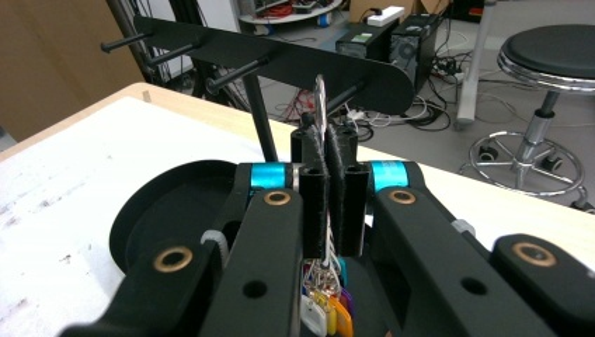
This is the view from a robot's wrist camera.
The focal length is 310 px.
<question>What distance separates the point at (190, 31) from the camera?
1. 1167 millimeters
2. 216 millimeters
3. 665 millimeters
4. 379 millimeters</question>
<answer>2.</answer>
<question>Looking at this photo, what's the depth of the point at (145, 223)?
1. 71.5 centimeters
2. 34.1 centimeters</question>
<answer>2.</answer>
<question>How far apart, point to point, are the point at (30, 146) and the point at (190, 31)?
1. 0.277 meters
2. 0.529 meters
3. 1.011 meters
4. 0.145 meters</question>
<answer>2.</answer>
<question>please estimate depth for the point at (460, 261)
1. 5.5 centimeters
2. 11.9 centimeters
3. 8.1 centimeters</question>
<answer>1.</answer>
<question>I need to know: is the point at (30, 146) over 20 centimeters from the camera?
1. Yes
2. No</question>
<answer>1.</answer>
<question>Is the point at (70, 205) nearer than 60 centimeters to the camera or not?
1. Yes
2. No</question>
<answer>1.</answer>
